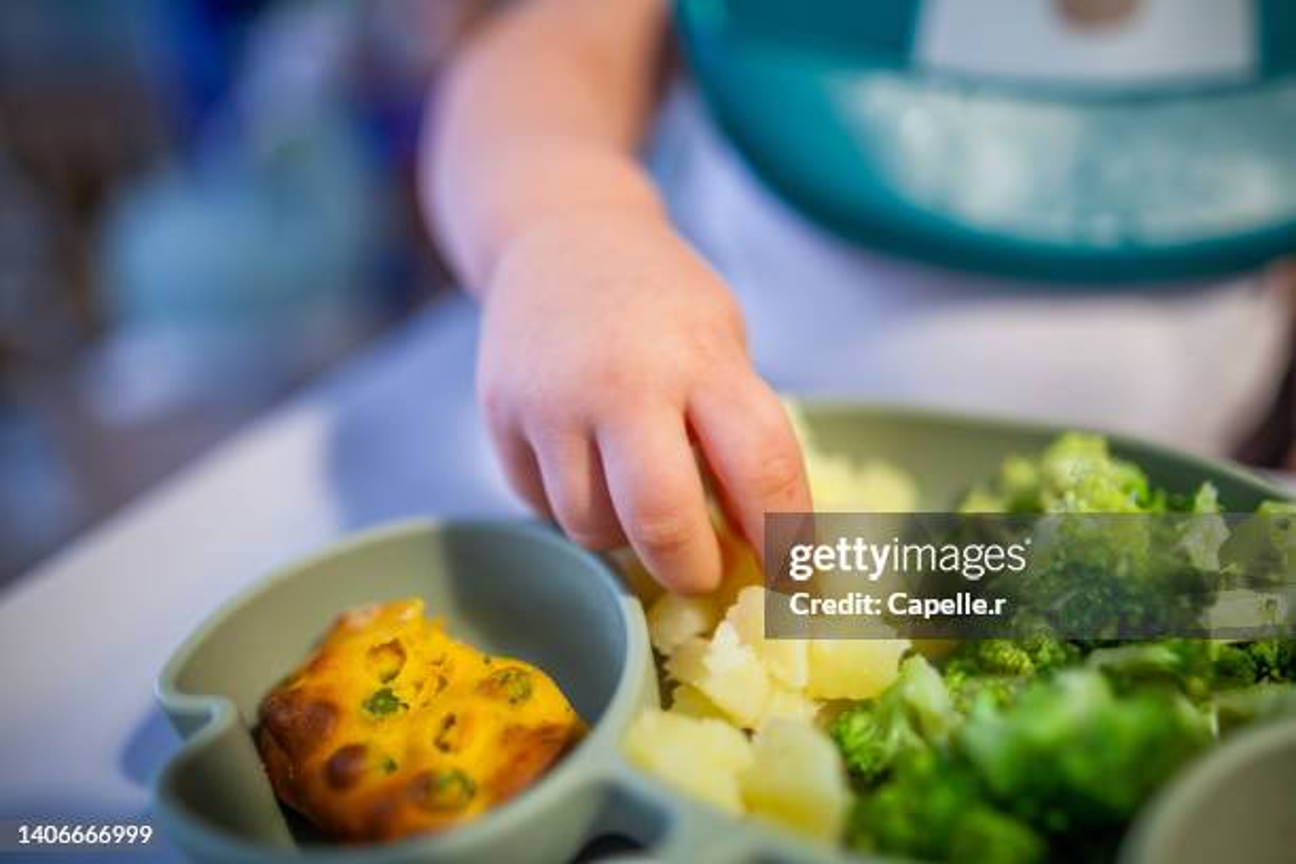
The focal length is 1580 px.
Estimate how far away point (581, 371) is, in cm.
33.8
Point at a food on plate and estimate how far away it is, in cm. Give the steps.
Location: (405, 727)
Edge pixels: (257, 735), (579, 718)
Apparent size = √((579 - 257)² + (735 - 718)²) = 322 px
Physical size ≈ 6.4 cm
Distance from the camera = focal length · physical size / apparent size = 1580 · 6.4 / 322 = 31.4 cm
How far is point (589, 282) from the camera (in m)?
0.360
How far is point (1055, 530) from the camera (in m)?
0.339
